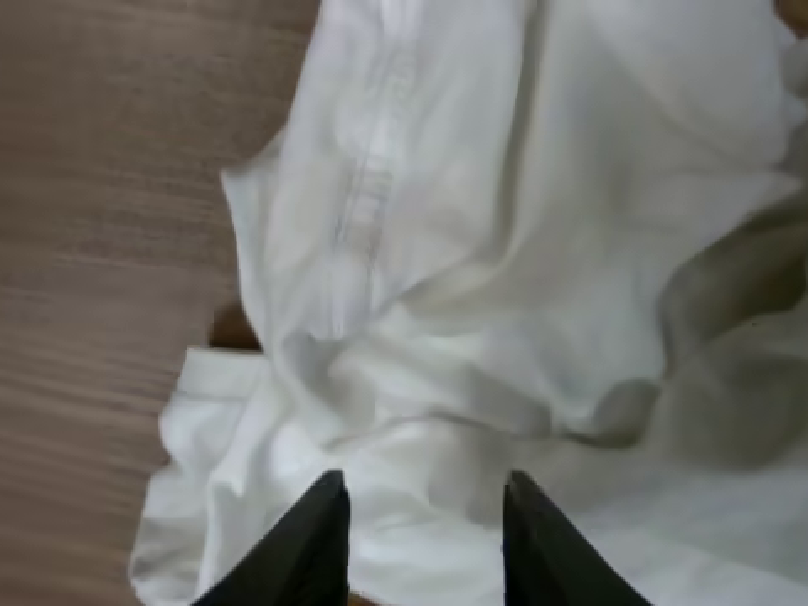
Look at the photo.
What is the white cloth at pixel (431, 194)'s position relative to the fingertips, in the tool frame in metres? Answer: 0.001 m right, then 0.039 m up, then 0.055 m forward.
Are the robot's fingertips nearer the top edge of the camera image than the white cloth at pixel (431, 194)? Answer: No.
